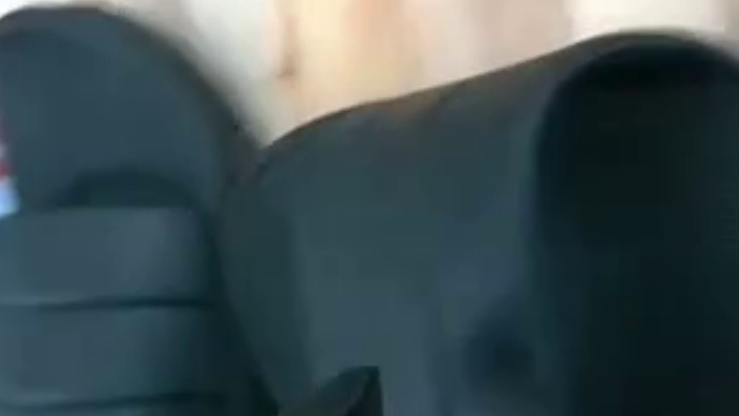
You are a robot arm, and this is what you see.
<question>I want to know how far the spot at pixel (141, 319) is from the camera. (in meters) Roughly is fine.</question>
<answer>0.22 metres</answer>
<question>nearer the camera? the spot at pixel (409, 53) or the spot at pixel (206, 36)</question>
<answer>The spot at pixel (409, 53)</answer>
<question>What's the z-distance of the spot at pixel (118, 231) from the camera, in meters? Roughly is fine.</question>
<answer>0.22 metres</answer>
